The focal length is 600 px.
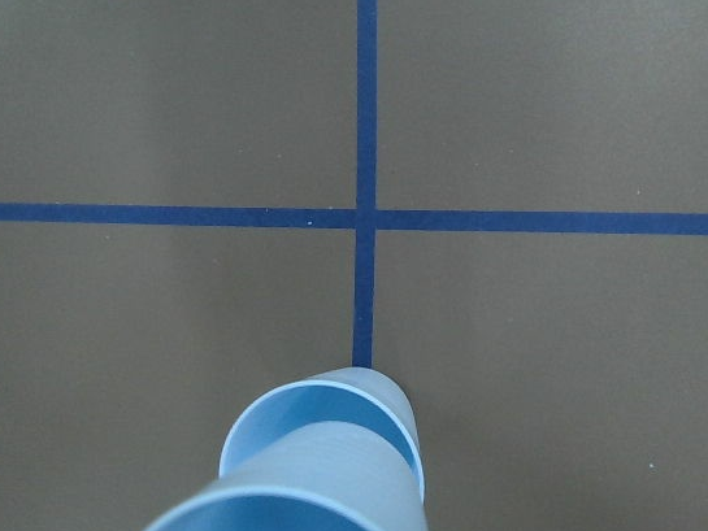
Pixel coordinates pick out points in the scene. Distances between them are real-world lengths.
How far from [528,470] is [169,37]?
28.6 centimetres

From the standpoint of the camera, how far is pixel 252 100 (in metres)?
0.310

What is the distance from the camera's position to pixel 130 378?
12.86 inches

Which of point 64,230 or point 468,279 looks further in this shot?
point 64,230

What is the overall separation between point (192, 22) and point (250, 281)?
0.454 ft

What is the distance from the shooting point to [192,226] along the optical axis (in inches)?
12.52

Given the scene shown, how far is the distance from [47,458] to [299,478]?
0.252 meters

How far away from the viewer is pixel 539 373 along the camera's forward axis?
11.20 inches

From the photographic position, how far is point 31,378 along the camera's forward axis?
1.110 feet

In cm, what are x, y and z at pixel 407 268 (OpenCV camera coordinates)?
(2.6, 0.1, 29.6)

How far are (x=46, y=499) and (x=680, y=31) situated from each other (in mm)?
404

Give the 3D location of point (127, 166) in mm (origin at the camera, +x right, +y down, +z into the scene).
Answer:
(-120, -53, 325)

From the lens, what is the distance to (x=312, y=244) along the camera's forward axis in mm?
305

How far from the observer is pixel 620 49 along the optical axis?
0.275 m

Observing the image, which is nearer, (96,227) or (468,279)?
(468,279)

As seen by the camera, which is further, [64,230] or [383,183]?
[64,230]

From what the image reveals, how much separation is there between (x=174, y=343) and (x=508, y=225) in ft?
0.601

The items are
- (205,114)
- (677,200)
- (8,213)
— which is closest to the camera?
(677,200)

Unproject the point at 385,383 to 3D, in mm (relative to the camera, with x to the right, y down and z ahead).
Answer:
(15, 55, 279)

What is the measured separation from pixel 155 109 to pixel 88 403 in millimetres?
162

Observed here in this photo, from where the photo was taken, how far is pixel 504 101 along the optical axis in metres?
0.285

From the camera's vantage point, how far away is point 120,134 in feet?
1.067

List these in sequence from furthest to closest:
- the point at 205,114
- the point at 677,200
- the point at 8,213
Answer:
the point at 8,213 → the point at 205,114 → the point at 677,200
